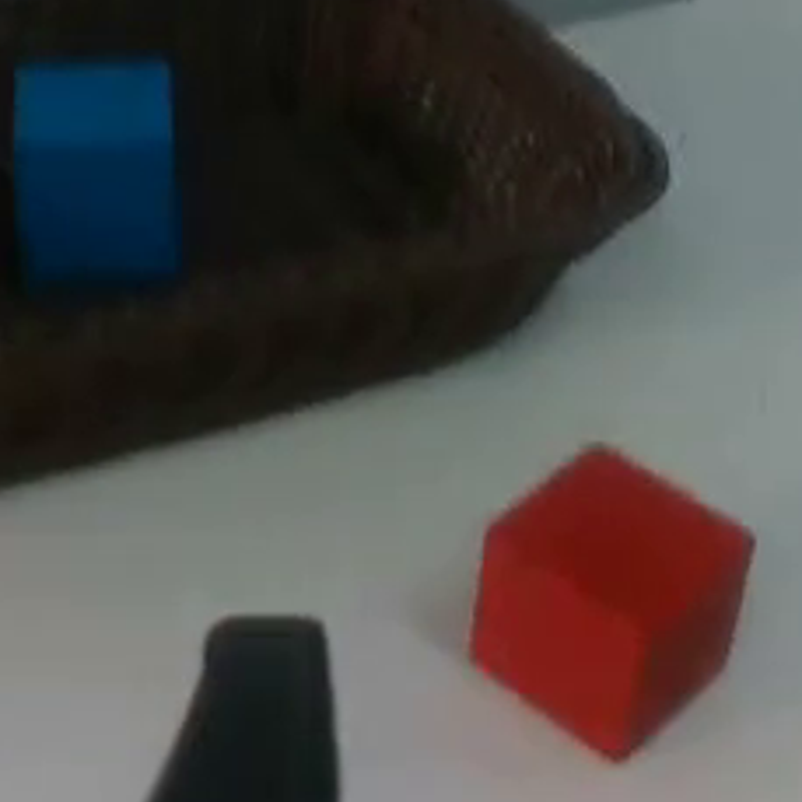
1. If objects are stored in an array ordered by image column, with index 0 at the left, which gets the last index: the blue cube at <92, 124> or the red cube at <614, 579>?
the red cube
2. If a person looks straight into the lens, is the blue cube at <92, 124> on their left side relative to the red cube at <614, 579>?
no
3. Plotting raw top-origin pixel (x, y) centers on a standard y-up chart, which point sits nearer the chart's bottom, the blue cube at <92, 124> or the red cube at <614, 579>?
the blue cube
